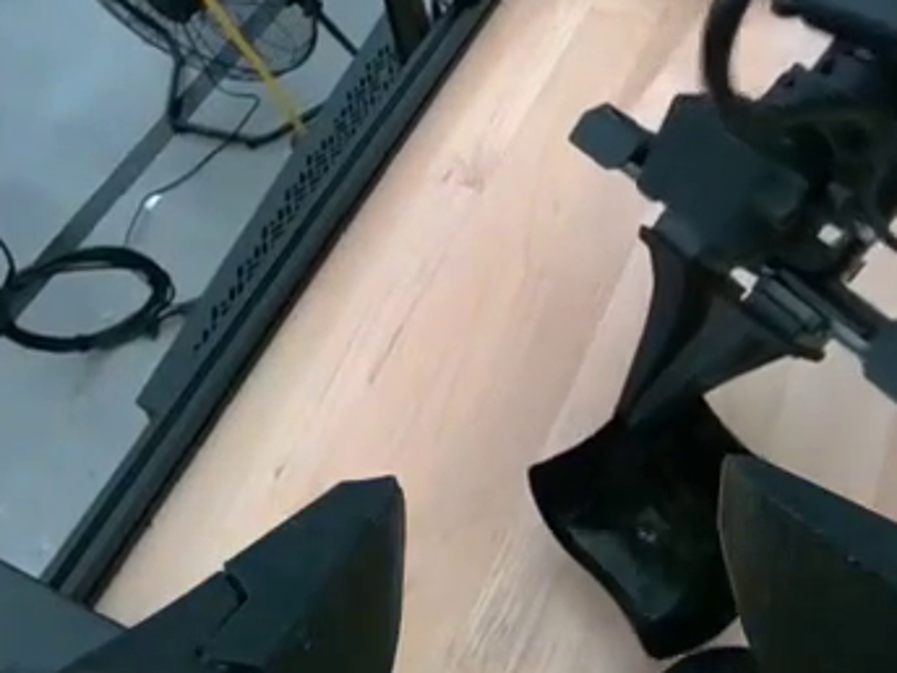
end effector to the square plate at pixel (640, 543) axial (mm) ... 197
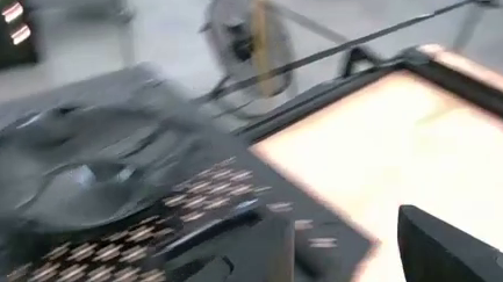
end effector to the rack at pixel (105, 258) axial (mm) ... 44
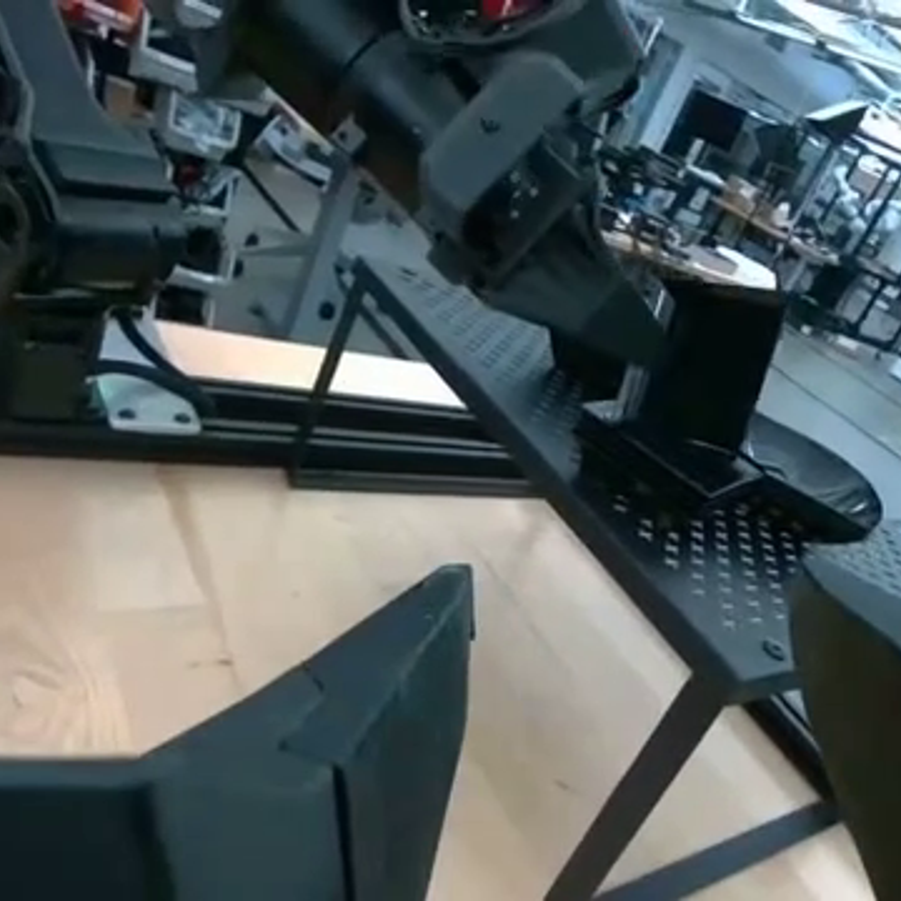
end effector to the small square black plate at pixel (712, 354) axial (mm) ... 213
